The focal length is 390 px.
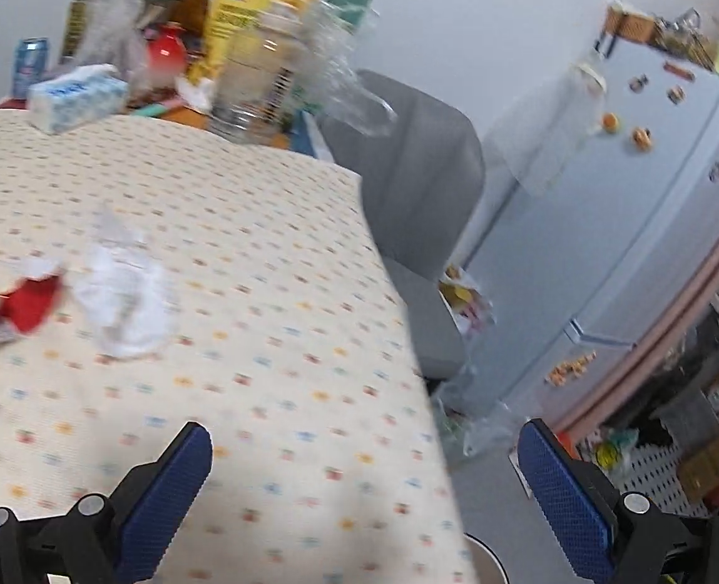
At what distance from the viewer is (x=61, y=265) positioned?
229 mm

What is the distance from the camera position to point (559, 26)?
0.873 m

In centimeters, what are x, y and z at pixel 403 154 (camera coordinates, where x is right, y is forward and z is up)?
(11.6, 98.4, 37.1)

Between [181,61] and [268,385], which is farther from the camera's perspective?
[181,61]

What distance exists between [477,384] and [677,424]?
221.8 cm

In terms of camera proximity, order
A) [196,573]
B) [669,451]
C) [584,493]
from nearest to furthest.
1. [584,493]
2. [196,573]
3. [669,451]

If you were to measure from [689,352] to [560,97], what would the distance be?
48.11 inches

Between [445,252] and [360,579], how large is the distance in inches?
38.05

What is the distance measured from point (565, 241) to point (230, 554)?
3.714 feet

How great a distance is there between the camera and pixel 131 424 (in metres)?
0.175

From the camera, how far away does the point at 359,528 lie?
0.601 feet

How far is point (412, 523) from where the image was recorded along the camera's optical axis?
19.8 cm

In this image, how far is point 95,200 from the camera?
0.302 meters

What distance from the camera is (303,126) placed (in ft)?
2.494

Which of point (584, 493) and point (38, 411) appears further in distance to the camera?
point (38, 411)

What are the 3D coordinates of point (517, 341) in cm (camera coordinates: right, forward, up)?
(50.0, 113.9, -15.2)

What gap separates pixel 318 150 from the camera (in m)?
0.667

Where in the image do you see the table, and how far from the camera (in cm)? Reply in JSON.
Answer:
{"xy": [270, 292], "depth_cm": 30.7}

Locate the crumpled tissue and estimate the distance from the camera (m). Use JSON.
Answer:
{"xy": [129, 301], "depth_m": 0.236}
